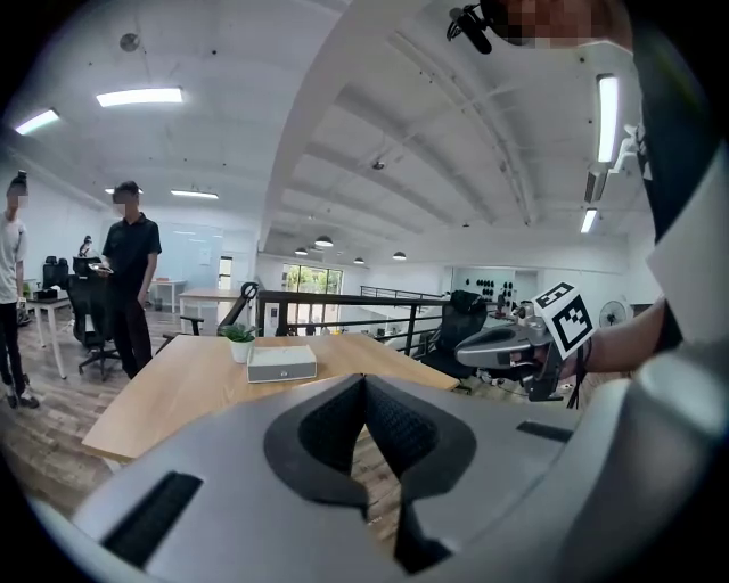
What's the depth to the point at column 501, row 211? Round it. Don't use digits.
three hundred ninety-six centimetres
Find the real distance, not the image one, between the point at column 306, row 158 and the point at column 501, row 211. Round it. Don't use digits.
five hundred thirty-six centimetres
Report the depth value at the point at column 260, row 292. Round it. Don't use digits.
one hundred five centimetres
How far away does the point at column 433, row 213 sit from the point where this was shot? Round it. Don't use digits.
five hundred centimetres
